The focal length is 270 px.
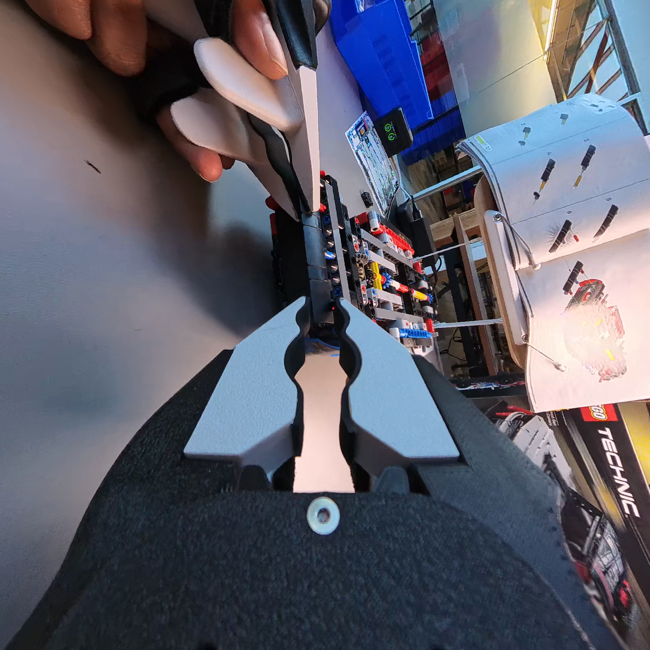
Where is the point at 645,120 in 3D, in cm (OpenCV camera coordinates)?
(310.0, -198.1, 263.6)

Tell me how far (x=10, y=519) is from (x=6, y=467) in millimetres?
16

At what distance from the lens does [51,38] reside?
0.400 feet

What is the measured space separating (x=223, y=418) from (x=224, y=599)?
3.7 cm

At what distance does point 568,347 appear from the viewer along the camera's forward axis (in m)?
0.425

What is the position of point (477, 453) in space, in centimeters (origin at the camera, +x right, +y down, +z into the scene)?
(3.6, 3.0, 6.4)

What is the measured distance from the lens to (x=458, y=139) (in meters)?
4.234

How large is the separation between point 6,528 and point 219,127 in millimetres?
183

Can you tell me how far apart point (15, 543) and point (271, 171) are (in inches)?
7.42

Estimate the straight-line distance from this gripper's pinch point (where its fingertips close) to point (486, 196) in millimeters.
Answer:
402

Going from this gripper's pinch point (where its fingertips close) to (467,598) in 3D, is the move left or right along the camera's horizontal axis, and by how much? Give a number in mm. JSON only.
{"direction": "right", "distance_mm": 21}

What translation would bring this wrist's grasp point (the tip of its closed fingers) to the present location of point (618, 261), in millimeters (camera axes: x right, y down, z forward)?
(424, -77, 242)

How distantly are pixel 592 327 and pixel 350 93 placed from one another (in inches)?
21.79

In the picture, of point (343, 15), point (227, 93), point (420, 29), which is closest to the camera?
point (227, 93)

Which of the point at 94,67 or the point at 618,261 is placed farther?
the point at 618,261

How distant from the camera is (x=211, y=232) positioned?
6.83 inches

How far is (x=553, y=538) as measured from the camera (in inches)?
1.98

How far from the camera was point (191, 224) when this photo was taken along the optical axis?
0.534ft

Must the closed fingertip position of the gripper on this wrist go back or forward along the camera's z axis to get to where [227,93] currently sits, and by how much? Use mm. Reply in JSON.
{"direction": "back", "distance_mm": 39}

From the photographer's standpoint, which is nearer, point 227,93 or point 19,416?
point 19,416

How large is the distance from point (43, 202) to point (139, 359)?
0.235 ft

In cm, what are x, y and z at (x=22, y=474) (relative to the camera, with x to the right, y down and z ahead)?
(-10.0, 4.9, 9.0)

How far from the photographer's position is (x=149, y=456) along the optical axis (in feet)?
0.206

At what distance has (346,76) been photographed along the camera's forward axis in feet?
1.584

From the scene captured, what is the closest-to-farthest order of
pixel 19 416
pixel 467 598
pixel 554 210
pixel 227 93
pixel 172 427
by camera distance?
pixel 467 598, pixel 172 427, pixel 19 416, pixel 227 93, pixel 554 210

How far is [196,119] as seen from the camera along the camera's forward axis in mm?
136

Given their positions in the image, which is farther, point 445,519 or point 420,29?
point 420,29
